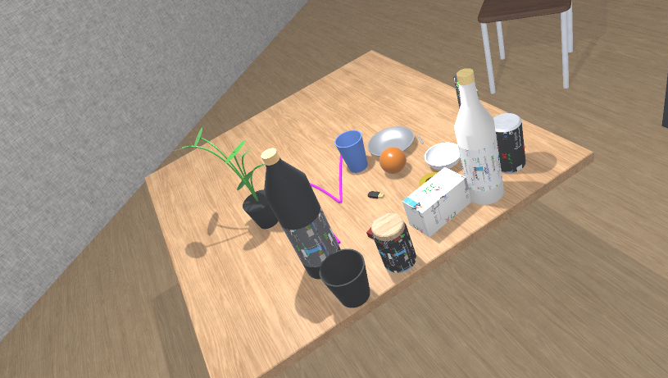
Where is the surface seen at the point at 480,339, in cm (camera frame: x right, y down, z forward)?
(51.6, 53.0, 171.7)

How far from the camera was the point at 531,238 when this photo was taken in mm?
1970

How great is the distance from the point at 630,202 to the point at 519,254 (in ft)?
1.621

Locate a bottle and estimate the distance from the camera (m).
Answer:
(477, 143), 0.944 m

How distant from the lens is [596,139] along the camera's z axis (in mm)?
2264

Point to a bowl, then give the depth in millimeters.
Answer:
[390, 139], 1330 millimeters

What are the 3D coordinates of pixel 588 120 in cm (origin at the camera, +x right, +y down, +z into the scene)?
(123.8, -33.0, 237.5)

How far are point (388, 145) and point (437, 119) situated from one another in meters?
0.158

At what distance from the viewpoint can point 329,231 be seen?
0.994m

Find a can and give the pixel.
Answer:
(510, 142)

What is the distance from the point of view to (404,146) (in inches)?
50.68

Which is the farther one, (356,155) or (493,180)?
(356,155)

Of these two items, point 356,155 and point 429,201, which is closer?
point 429,201

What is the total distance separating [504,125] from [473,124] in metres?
0.139

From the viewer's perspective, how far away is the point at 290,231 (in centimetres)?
95.3

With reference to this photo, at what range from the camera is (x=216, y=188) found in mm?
1439

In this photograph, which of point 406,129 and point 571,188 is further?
point 571,188

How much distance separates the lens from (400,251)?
93.9cm

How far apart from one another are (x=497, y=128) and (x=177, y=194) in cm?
94.8

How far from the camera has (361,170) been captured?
4.176 ft

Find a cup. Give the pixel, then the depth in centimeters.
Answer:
[353,152], 122.3 centimeters
